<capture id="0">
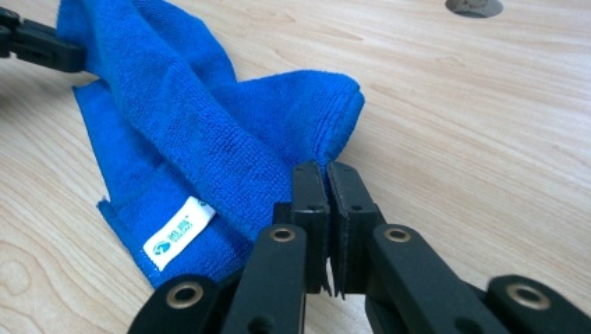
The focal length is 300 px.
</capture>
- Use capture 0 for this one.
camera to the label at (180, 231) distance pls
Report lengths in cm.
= 15.3
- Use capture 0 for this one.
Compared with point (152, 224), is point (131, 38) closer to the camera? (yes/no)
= no
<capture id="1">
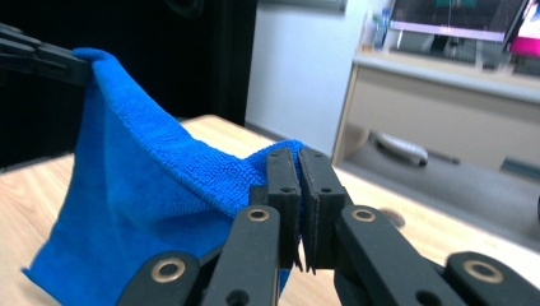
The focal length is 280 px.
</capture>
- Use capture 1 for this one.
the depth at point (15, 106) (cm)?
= 107.4
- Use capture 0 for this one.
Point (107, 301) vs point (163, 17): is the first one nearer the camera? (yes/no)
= yes
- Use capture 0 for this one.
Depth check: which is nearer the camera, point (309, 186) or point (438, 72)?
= point (309, 186)
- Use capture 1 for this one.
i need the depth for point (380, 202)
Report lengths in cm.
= 51.9
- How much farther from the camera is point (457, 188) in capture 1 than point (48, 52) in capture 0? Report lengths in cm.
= 148.7
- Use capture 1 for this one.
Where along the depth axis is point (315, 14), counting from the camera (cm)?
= 150.4
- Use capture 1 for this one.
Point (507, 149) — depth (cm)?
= 121.7
